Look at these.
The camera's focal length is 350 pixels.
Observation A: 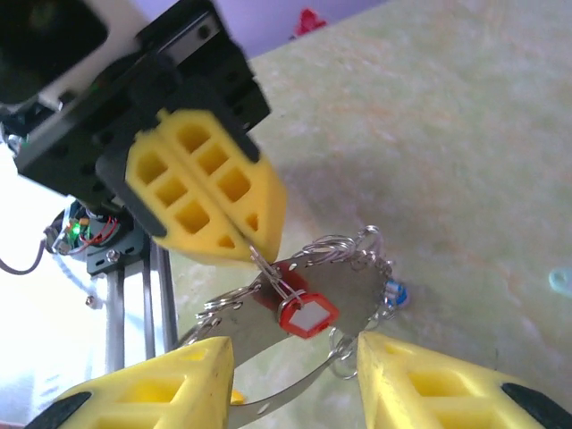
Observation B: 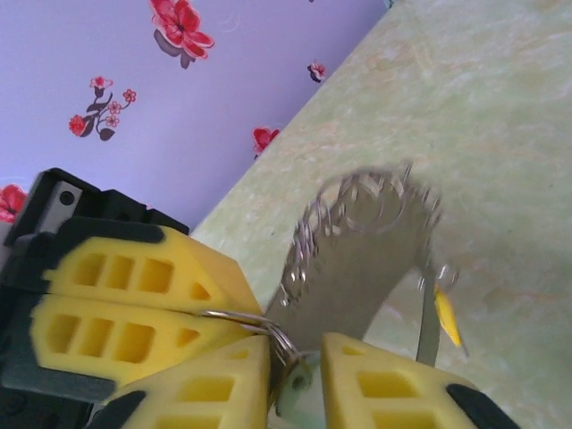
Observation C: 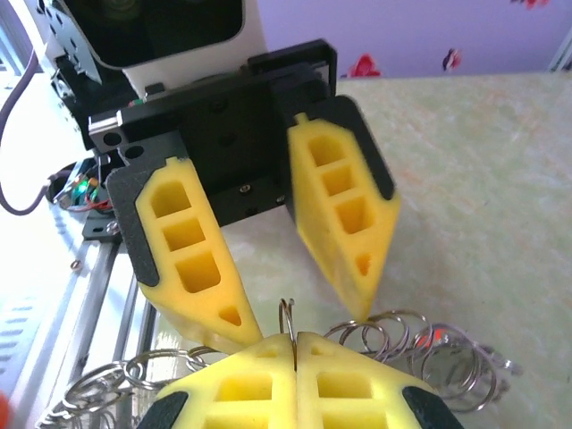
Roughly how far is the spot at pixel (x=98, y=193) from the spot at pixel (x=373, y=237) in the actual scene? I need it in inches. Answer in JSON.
{"answer_in": 14.9}

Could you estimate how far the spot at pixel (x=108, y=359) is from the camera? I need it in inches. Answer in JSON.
{"answer_in": 11.1}

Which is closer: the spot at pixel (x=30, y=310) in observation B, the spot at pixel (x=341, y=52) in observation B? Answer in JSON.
{"answer": "spot at pixel (x=30, y=310) in observation B"}

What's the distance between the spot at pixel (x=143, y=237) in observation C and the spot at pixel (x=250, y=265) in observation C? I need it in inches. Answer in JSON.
{"answer_in": 9.8}

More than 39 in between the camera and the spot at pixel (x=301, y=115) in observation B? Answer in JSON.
{"answer": false}

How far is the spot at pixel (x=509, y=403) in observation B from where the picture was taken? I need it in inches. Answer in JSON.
{"answer_in": 8.0}

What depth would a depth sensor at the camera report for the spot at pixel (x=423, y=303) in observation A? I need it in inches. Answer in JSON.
{"answer_in": 10.7}

